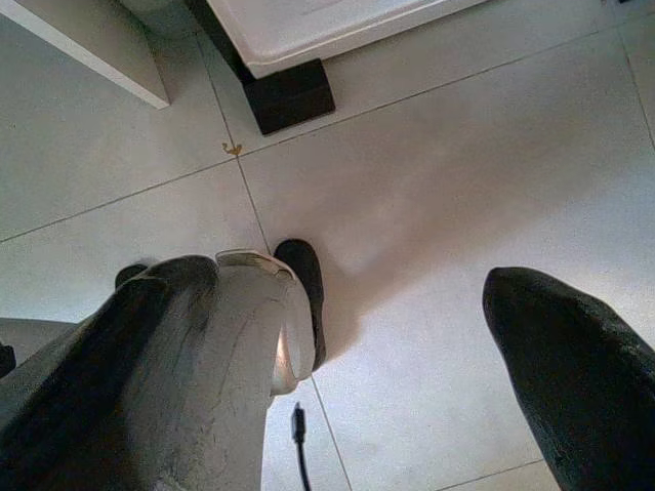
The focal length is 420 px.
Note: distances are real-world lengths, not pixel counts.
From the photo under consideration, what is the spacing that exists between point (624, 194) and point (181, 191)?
651mm

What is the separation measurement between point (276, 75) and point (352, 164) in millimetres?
161

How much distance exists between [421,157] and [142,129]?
1.347 feet

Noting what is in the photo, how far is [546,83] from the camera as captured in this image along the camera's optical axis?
584 mm

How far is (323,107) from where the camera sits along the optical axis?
1.910ft

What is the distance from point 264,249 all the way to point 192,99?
0.795ft

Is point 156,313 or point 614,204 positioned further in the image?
point 614,204

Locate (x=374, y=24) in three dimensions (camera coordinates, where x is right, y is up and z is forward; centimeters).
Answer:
(6.2, 29.2, 54.1)

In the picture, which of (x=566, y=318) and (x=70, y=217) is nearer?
(x=566, y=318)

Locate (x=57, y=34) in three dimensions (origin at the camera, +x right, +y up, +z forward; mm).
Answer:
(-262, 205, 398)

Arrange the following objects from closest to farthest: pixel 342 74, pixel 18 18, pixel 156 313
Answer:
1. pixel 156 313
2. pixel 18 18
3. pixel 342 74

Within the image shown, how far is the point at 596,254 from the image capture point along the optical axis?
0.609 m

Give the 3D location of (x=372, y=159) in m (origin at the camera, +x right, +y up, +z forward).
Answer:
(0.065, 0.125, 0.599)

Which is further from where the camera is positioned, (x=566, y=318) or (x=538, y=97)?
(x=538, y=97)

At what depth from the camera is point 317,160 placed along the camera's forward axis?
1.976 feet

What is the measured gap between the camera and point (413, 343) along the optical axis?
62.7 cm

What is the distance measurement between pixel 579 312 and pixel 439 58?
0.589m

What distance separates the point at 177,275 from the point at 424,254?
1.827 ft

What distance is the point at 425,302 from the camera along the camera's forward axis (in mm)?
620

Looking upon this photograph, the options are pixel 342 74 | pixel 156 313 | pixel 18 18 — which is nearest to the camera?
pixel 156 313

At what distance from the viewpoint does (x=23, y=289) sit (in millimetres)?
629

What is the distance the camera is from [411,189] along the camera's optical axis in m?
0.603

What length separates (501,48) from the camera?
578 mm
